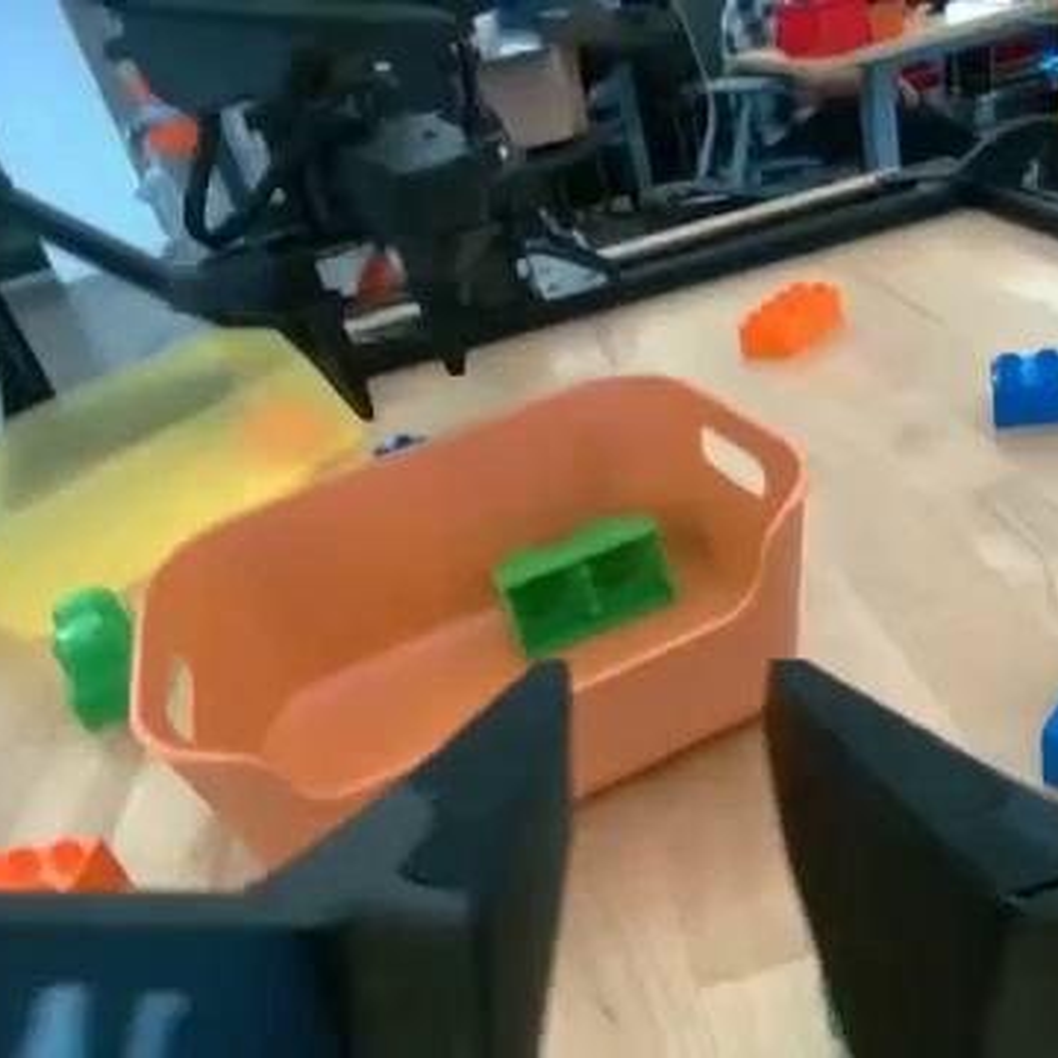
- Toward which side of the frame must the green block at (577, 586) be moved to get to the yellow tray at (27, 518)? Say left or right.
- Left
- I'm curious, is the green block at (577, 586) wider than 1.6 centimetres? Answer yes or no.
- Yes
